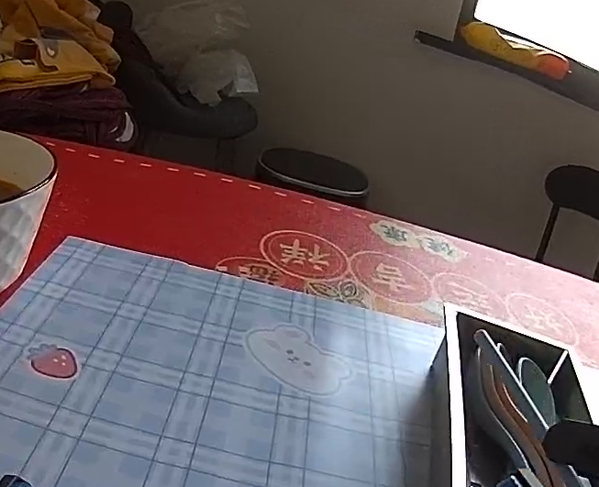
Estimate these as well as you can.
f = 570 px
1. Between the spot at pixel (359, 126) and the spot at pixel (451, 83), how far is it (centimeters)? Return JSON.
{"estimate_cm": 23.3}
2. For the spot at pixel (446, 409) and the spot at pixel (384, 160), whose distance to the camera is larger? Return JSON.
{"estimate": "spot at pixel (384, 160)"}
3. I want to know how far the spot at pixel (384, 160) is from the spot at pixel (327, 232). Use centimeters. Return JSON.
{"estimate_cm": 80.3}
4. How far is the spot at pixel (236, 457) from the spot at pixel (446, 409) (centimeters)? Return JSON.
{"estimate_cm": 10.5}
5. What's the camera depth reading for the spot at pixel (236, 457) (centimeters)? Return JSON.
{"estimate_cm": 23.9}
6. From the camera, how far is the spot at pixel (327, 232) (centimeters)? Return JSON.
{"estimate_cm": 50.4}
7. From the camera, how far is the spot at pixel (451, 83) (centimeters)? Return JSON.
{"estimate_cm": 120.1}
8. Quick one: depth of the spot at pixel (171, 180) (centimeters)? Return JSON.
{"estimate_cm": 52.9}
